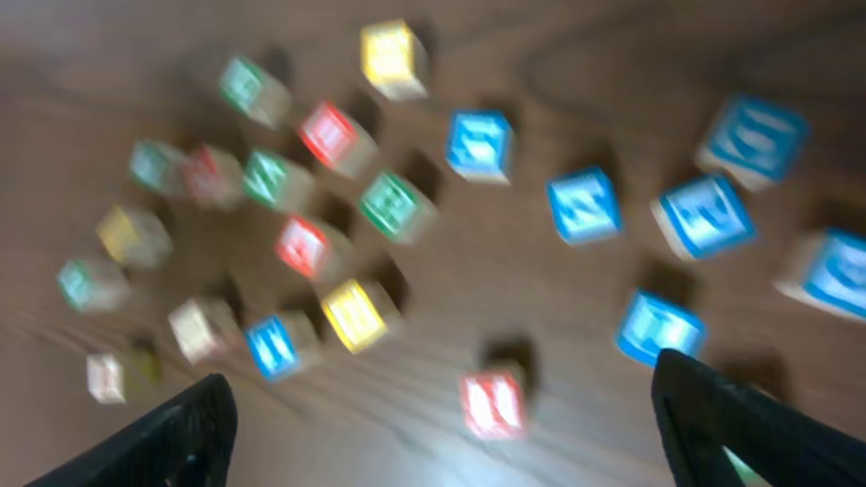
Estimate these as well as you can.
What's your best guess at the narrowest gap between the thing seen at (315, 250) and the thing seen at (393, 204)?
2.7 cm

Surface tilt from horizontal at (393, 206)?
1 degree

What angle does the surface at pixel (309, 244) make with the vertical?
89 degrees

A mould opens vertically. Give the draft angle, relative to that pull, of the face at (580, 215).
89 degrees

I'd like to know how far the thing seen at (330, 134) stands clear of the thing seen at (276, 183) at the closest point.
1.7 cm

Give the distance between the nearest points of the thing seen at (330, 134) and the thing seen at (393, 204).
3.0 cm

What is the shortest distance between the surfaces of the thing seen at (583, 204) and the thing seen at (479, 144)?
2.5 cm

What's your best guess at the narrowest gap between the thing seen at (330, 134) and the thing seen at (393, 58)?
2.5 cm

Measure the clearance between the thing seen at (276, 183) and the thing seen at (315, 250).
1.5 cm

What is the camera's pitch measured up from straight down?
19 degrees

